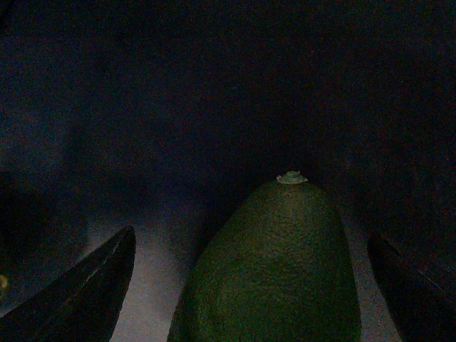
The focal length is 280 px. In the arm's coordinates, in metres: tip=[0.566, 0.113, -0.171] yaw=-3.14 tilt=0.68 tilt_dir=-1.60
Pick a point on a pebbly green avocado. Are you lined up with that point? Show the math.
Pebbly green avocado: at (274, 271)
Where the gripper would land if lowered straight down: (250, 238)
Error right in the image ≈ 0.003 m
Error up in the image ≈ -0.006 m
Image right, in the arm's axes = (cos(yaw), sin(yaw)) = (cos(-3.14), sin(-3.14)) = (-1.000, -0.002)
Image up, in the arm's axes = (-sin(yaw), cos(yaw)) = (0.002, -1.000)
Move = error right · image right + error up · image up = 0.003 · (-1.000, -0.002) + (-0.006) · (0.002, -1.000) = (-0.003, 0.006) m
Goal = tip + move = (0.566, 0.113) + (-0.003, 0.006) = (0.563, 0.119) m
Distance to move = √((-0.003)² + 0.006²) = 0.007 m
Lined up (within 0.02 m)? 0.007 < 0.02, so yes
